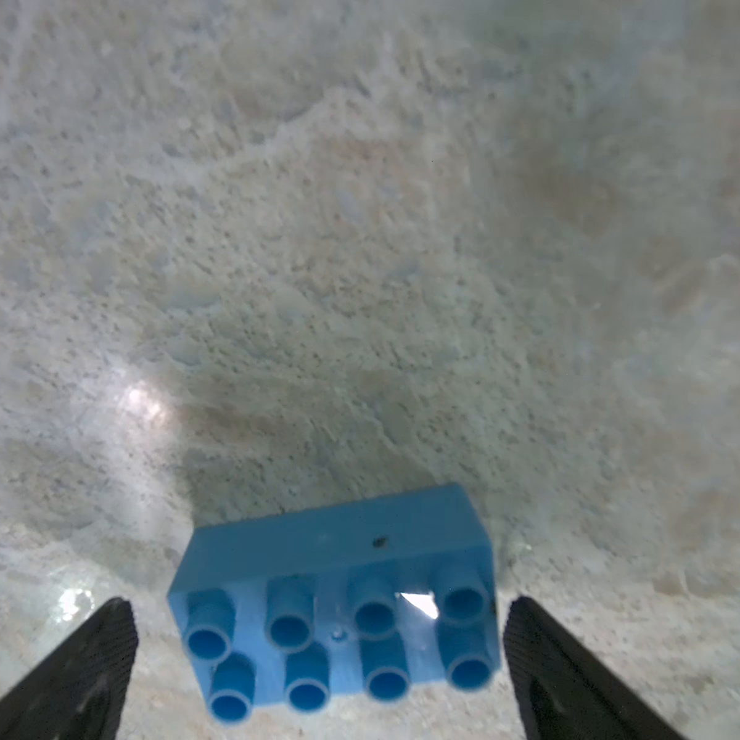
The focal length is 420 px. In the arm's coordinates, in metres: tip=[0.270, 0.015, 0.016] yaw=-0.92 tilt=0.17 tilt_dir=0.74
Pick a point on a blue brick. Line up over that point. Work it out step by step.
Blue brick: pixel (330, 544)
Going straight down, the gripper lands at: (319, 613)
Error right in the picture ~ 0.002 m
Error up in the picture ~ 0.020 m
Picture right, in the arm's axes = (cos(yaw), sin(yaw)) = (cos(-0.92), sin(-0.92)) = (0.606, -0.796)
Picture up, in the arm's axes = (-sin(yaw), cos(yaw)) = (0.796, 0.606)
Move = error right * picture right + error up * picture up = 0.002 * (0.606, -0.796) + 0.020 * (0.796, 0.606) = (0.017, 0.011) m
New position = tip + move = (0.270, 0.015) + (0.017, 0.011) = (0.287, 0.026) m
Distance to move = sqrt(0.017**2 + 0.011**2) = 0.02025 m
Lined up before the move (within 0.02 m)? 0.02025 >= 0.02, so no
